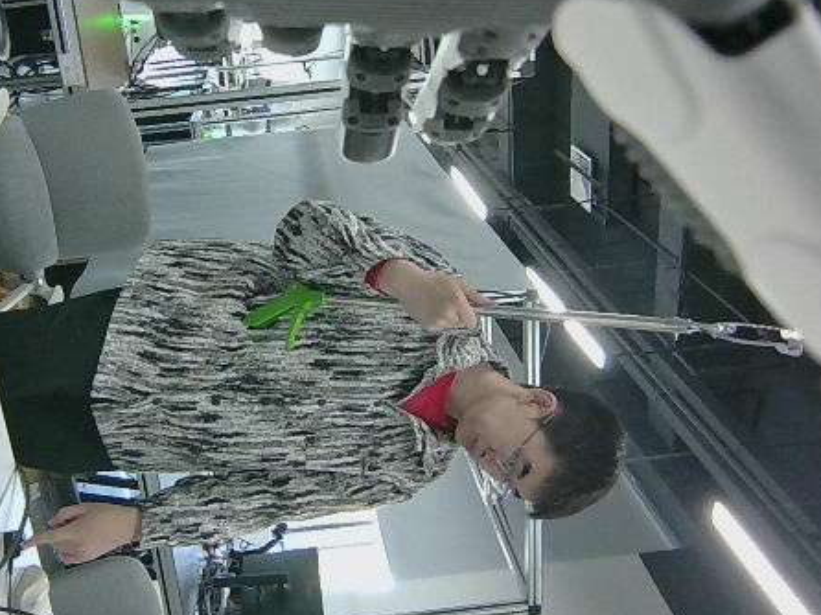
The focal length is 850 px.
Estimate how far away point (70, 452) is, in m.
1.472
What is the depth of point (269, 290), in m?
1.540
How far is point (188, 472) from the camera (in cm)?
149.3
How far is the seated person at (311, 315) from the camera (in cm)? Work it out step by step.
Real size ≈ 56.1 cm
Endpoints: (301, 203), (331, 515)
Size in the image = sqrt((331 - 301)^2 + (515 - 203)^2) = 313 px
Depth = focal length * real size / size in the image = 850 * 56.1 / 313 = 152.3 cm
